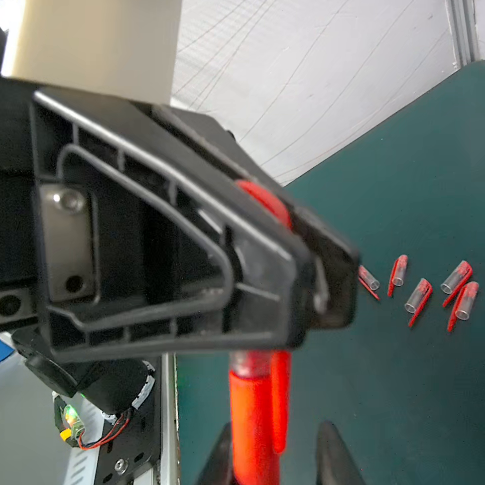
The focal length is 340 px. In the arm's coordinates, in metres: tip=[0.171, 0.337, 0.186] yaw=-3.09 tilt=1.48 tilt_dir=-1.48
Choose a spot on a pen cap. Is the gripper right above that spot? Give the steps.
Pen cap: pixel (252, 411)
Going straight down, the gripper lands at: (275, 444)
Gap right in the image ≈ 0.008 m, ignoring height (the point only appears left of the landing spot because of the viewpoint)
Gap up in the image ≈ -0.012 m, ignoring height (the point only appears above the landing spot because of the viewpoint)
Image right, in the arm's axes = (cos(yaw), sin(yaw)) = (cos(-3.09), sin(-3.09)) = (-0.999, -0.052)
Image up, in the arm's axes = (-sin(yaw), cos(yaw)) = (0.052, -0.999)
Move = gap right × image right + gap up × image up = 0.008 × (-0.999, -0.052) + (-0.012) × (0.052, -0.999) = (-0.009, 0.012) m
Target = tip + move = (0.171, 0.337) + (-0.009, 0.012) = (0.162, 0.349) m
Distance to move = √((-0.009)² + 0.012²) = 0.015 m
Lined up (within 0.02 m)? 0.015 < 0.02, so yes
